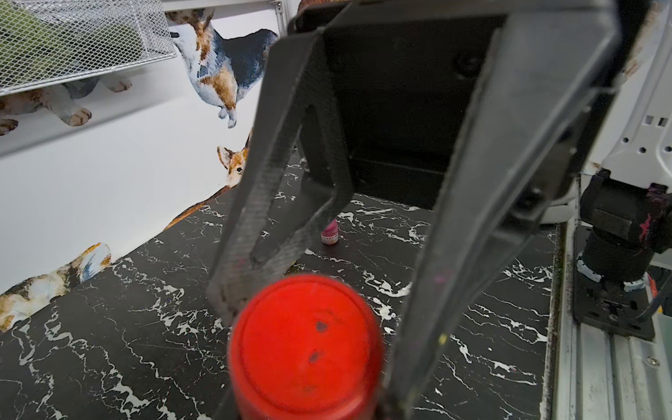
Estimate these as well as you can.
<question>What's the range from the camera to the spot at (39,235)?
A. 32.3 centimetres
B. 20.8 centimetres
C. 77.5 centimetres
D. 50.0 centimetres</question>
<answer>D.</answer>
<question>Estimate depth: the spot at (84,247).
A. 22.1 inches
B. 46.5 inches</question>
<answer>A.</answer>
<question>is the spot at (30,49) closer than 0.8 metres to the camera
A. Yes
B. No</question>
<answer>A.</answer>
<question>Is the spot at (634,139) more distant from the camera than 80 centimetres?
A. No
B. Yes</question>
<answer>A.</answer>
